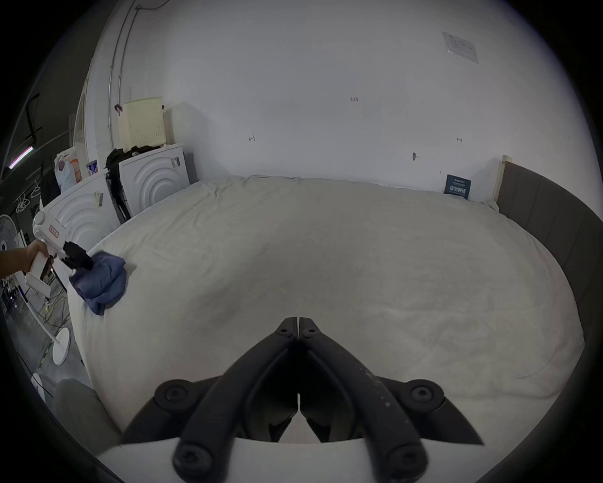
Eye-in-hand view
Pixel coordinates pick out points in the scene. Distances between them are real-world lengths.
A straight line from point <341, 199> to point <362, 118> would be 53 centimetres long.
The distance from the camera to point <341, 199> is 64 centimetres.
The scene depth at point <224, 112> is 95 centimetres.
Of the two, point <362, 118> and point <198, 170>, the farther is point <198, 170>.
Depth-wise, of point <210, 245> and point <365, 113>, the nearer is point <210, 245>.
